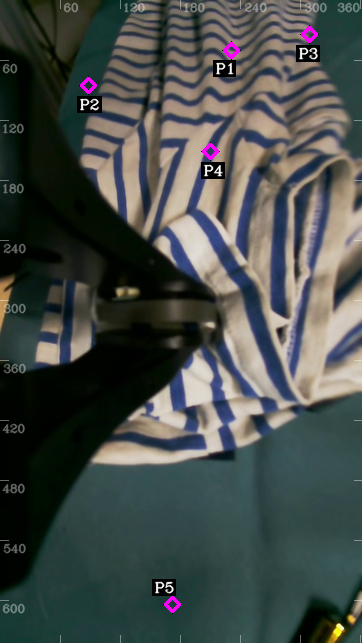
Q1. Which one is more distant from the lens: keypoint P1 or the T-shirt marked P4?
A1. keypoint P1

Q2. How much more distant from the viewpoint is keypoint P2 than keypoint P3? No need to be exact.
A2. roughly 35 mm

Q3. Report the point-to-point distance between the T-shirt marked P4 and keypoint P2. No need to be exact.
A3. roughly 173 mm

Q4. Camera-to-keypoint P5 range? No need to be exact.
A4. roughly 126 mm

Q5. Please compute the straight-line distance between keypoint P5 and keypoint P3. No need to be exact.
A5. roughly 376 mm

